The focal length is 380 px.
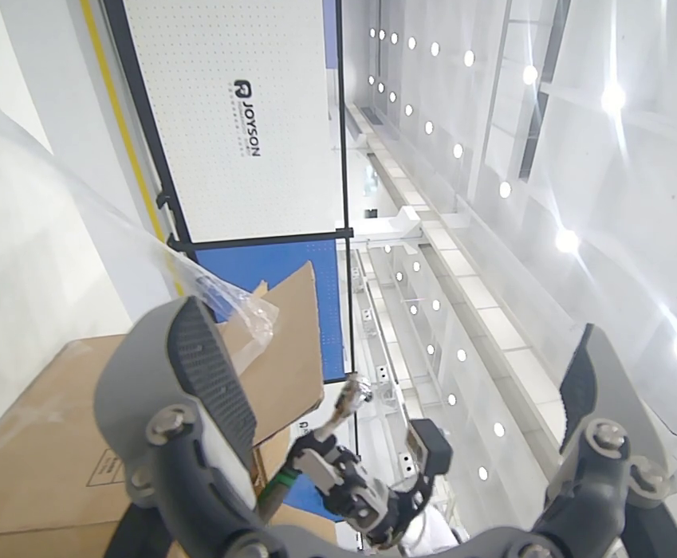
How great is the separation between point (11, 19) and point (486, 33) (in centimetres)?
1058.6

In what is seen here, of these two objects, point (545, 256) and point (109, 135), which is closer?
point (109, 135)

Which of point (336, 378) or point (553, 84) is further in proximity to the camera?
point (553, 84)

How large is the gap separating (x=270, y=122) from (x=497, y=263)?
26.481ft

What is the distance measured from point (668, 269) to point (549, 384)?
3125mm

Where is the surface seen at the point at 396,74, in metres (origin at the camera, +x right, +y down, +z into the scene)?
(1.972, -6.979, 13.231)

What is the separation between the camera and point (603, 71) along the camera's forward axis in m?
6.356

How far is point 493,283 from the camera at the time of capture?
923.9 centimetres

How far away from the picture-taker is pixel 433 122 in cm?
1154.9

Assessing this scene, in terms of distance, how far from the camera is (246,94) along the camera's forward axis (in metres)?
2.164

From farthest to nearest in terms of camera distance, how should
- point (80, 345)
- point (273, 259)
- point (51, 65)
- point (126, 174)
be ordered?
point (273, 259)
point (126, 174)
point (51, 65)
point (80, 345)

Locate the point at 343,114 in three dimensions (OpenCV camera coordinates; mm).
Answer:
(30, -948, 2272)

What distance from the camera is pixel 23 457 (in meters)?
0.275

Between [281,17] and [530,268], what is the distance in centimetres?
815.1

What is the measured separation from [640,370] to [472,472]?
4.110 metres

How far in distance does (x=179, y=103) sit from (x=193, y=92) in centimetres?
9.6

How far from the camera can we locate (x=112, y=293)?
525 millimetres

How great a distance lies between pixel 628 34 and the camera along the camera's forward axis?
5762 millimetres

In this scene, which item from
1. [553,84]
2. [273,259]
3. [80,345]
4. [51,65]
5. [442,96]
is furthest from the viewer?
[442,96]

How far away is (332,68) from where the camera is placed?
6.963 feet

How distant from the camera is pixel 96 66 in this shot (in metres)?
1.878

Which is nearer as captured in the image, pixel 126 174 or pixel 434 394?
pixel 126 174

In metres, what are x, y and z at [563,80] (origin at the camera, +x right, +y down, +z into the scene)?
(4.488, -4.037, 7.291)
